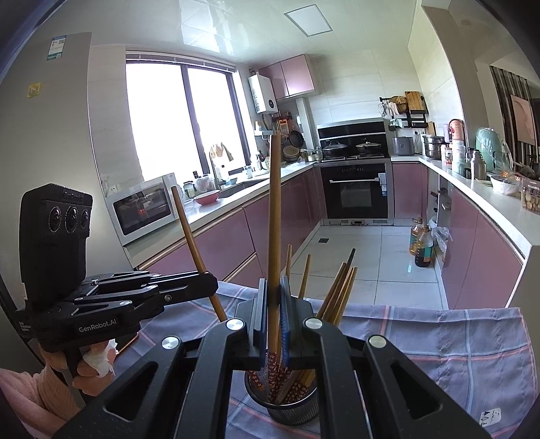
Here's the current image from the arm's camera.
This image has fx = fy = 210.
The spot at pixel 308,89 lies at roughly 2085 mm from the camera.
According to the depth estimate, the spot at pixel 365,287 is 1380 mm from the camera.
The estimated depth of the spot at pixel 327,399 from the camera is 42 mm.
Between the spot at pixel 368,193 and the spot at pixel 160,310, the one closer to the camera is the spot at pixel 160,310.
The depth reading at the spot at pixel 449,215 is 1094 mm.
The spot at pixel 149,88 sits 1170 mm from the camera.
